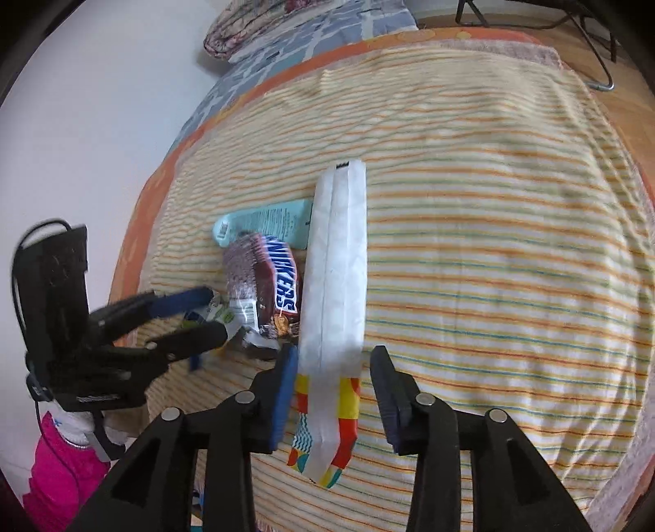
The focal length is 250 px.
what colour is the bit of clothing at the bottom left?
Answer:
it's bright pink.
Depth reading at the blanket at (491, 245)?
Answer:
116 millimetres
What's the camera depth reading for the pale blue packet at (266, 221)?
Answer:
189 millimetres
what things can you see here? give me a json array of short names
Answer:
["striped cloth", "long white packet", "brown snack packet", "pale blue tube", "black gripper jaws", "second black gripper", "white wall"]
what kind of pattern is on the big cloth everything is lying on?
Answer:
thin wavy-looking stripes
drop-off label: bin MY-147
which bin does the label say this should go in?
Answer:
it should go in bin MY-147.
